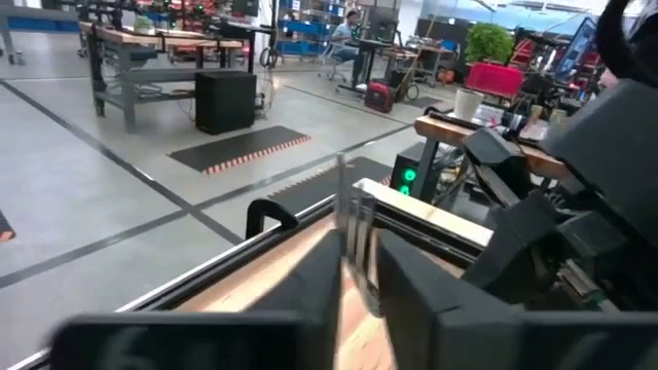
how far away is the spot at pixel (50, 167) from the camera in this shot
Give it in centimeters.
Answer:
225.3 cm
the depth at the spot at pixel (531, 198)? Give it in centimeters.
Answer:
16.5 cm
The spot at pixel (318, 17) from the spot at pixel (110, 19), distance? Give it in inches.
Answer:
142.2 in
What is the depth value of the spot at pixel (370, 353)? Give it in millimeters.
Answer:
396 mm
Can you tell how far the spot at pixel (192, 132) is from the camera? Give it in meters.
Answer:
3.306 m
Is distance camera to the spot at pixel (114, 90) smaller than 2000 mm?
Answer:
No
